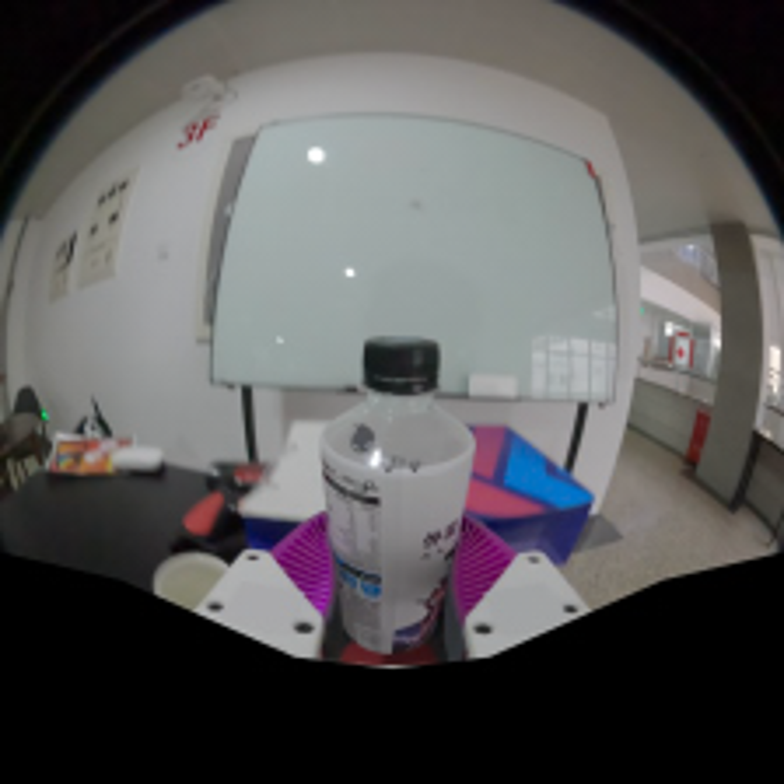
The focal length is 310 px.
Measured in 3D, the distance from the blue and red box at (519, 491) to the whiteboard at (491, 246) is 65.7 cm.
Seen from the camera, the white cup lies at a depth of 17.9 cm.
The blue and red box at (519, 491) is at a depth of 33.8 cm.
